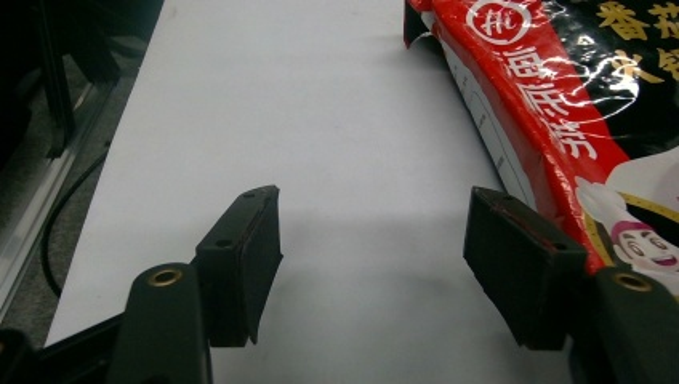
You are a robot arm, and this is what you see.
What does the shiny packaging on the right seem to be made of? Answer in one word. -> Plastic
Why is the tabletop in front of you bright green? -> It isn't green; it's whitish-grey.
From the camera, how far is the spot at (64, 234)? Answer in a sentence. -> It's 83.9cm away.
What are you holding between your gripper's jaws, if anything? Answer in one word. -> Nothing
